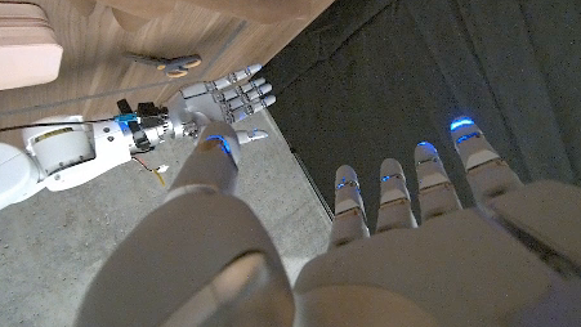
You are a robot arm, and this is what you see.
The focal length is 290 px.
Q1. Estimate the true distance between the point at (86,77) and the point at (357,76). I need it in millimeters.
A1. I'd say 683 mm.

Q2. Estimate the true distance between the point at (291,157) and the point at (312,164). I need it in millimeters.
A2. I'd say 105 mm.

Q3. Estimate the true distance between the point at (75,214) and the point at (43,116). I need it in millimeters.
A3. I'd say 250 mm.

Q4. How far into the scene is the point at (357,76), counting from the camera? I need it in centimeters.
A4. Depth: 88.8 cm.

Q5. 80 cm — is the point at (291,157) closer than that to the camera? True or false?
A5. False

